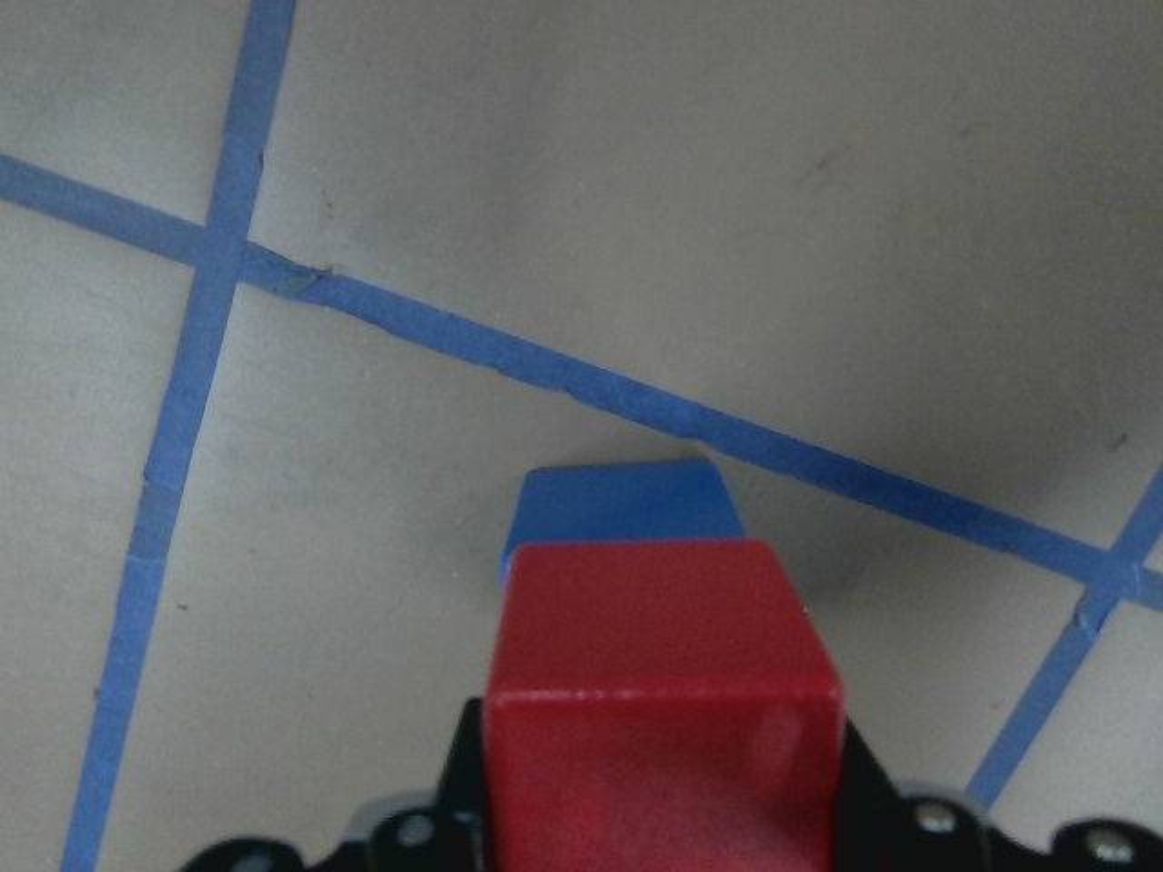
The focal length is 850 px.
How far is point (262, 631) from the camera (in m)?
0.23
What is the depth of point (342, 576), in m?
0.22
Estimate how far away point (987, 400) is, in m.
0.20
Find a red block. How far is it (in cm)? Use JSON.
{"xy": [664, 709], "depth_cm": 11.4}
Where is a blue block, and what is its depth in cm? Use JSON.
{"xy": [631, 500], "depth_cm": 18.9}
